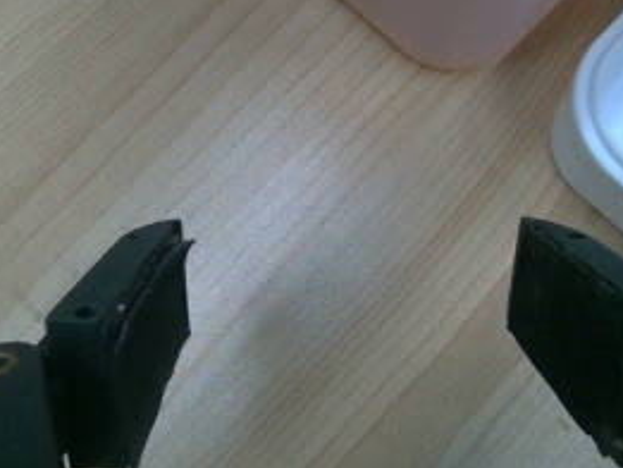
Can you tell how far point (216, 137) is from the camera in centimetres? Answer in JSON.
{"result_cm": 15.8}
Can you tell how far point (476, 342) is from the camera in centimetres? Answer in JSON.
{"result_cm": 14.6}
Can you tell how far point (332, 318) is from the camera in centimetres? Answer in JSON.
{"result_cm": 14.8}
